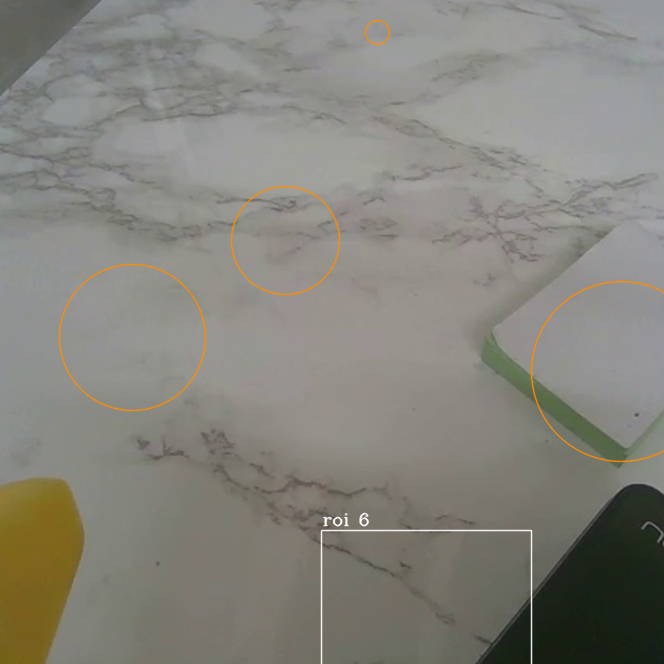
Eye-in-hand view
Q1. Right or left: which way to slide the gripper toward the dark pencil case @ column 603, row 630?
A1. Right

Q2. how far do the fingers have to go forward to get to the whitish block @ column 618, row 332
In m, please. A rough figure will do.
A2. 0.10 m

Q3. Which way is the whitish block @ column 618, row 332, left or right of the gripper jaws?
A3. Right

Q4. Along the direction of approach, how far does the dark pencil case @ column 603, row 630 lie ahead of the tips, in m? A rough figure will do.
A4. 0.02 m

